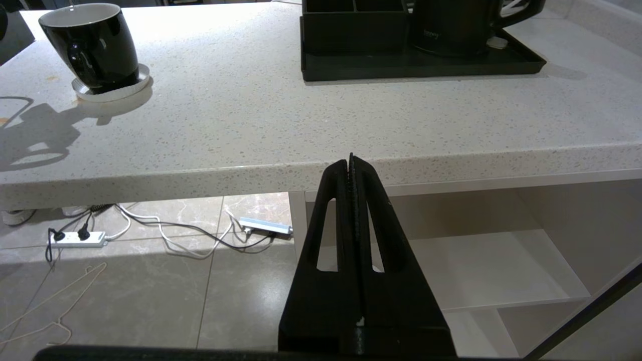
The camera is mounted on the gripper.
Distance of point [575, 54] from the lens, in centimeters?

Somewhere near 51.0 cm.

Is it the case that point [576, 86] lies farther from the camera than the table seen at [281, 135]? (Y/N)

Y

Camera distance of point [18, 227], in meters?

About 1.456 m from the camera.

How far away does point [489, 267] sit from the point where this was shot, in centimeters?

67.0 cm.

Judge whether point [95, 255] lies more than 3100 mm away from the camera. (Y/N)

N

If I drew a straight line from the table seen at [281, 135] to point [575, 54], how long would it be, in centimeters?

My estimate is 49.3 cm.

